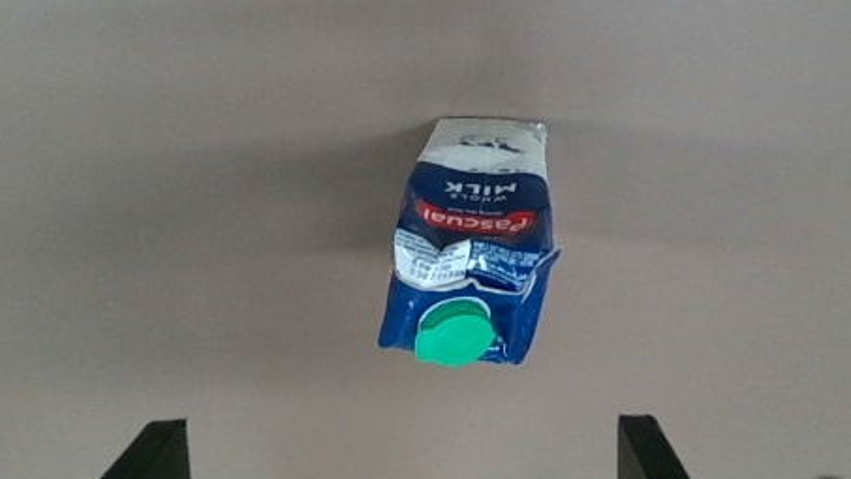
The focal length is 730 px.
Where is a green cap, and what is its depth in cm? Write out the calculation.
Pixel: (453, 339)
Opposite edges: (417, 332), (493, 332)
Size in the image = 493 - 417 = 76 px
Physical size ≈ 3.3 cm
Depth = focal length * physical size / size in the image = 730 * 3.3 / 76 = 31.7 cm
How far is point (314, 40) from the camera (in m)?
0.481
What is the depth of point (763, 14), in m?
0.455
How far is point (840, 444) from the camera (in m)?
0.554
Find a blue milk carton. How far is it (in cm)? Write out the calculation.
Pixel: (474, 250)
Opposite edges: (397, 230), (557, 254)
Size in the image = sqrt((557 - 397)^2 + (254 - 230)^2) = 162 px
Physical size ≈ 7.0 cm
Depth = focal length * physical size / size in the image = 730 * 7.0 / 162 = 31.5 cm
